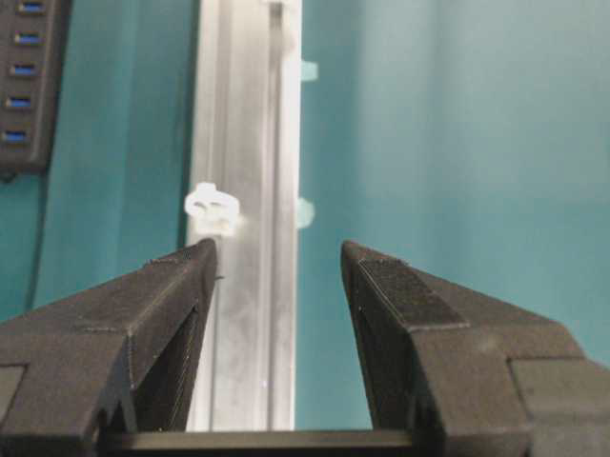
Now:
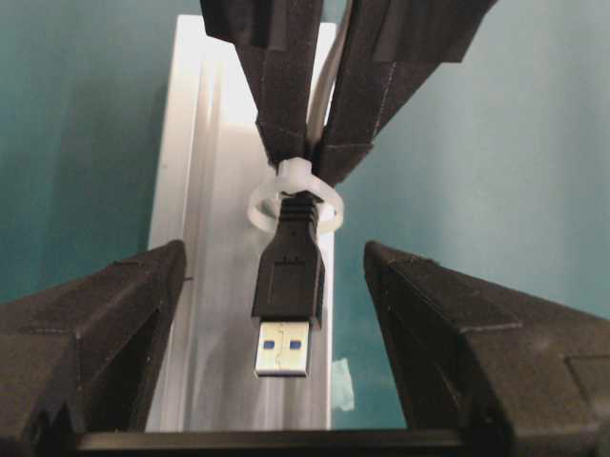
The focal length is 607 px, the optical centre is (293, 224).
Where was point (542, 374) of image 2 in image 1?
on the gripper
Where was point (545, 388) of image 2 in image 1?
on the gripper
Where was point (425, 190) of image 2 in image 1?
out of view
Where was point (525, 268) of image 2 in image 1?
out of view
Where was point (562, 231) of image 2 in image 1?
out of view
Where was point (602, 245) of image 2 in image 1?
out of view
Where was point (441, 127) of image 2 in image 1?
out of view
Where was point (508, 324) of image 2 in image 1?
on the gripper
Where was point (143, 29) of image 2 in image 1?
out of view
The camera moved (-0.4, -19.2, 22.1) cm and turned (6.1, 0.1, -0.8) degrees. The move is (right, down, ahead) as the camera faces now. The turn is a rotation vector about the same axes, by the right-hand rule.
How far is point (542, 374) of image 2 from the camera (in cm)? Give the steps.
Same point in image 1: it moves with the camera, so can't triangulate
Depth ≈ 7.6 cm
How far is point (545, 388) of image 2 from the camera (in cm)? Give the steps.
Same point in image 1: it moves with the camera, so can't triangulate
Depth ≈ 7.3 cm
